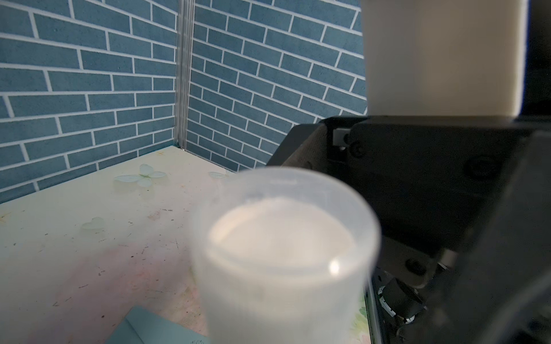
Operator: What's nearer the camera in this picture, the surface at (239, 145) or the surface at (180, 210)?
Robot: surface at (180, 210)
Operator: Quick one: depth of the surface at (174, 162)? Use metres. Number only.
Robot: 0.636
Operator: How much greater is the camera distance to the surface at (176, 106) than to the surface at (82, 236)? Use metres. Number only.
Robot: 0.350
